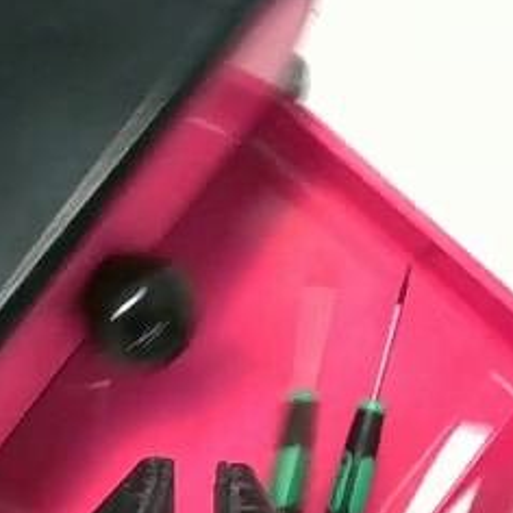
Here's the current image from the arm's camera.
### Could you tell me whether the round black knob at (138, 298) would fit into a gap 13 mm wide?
no

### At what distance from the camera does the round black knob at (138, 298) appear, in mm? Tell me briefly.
The depth is 199 mm.

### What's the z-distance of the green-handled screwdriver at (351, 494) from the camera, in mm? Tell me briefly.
Approximately 288 mm.

